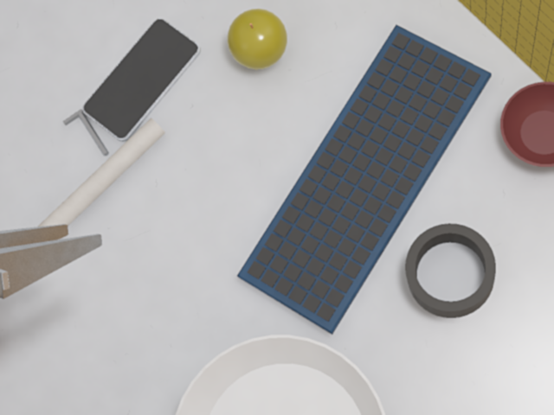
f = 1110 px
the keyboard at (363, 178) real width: 0.13 m
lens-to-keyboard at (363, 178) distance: 1.29 m
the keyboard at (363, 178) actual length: 0.36 m
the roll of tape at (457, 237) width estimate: 0.10 m
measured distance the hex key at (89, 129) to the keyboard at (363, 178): 0.35 m
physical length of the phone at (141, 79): 0.15 m
